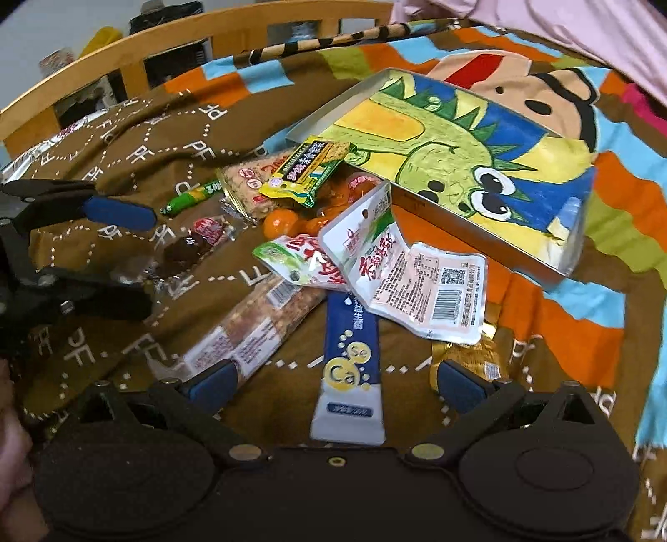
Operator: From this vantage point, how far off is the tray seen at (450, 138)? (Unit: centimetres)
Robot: It's roughly 36.4 centimetres from the lens.
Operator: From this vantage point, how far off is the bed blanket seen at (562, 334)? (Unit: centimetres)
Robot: It's roughly 20.6 centimetres from the lens.
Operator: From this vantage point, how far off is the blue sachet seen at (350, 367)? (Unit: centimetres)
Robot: It's roughly 19.2 centimetres from the lens.
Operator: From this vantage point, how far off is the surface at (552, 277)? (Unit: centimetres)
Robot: It's roughly 23.4 centimetres from the lens.
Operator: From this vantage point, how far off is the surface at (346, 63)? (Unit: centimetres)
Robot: It's roughly 40.4 centimetres from the lens.
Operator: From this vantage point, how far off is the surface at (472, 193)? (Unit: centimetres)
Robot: It's roughly 31.6 centimetres from the lens.
